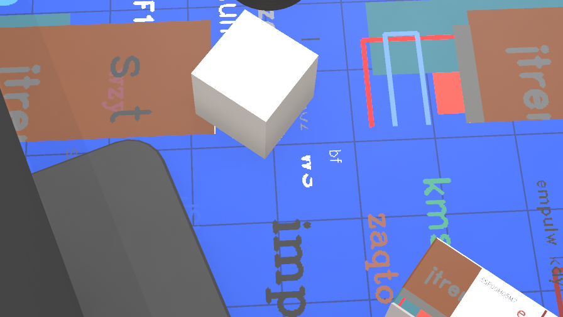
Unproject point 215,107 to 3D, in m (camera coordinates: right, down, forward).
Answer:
(-0.044, -0.034, 0.674)

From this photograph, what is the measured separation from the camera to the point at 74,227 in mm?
661

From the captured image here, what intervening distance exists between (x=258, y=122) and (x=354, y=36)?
0.127 metres

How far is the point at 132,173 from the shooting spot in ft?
2.222

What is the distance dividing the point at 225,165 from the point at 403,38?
0.162 metres

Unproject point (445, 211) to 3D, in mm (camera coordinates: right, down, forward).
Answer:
(110, 35, 683)

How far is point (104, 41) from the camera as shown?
0.728 metres

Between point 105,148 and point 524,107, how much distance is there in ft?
0.961

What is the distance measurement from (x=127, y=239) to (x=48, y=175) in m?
0.071

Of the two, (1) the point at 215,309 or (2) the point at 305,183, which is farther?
(2) the point at 305,183

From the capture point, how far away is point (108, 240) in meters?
0.658

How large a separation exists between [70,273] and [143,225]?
0.056 meters

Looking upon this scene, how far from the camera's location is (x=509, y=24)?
0.743 metres

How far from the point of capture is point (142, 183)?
67.5 centimetres

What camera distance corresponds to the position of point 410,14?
744 millimetres

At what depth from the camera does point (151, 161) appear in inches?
26.82

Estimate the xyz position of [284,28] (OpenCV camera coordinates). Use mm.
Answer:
(2, -94, 736)

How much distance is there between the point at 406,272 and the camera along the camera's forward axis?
2.183 feet

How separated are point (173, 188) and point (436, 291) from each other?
24.8 centimetres
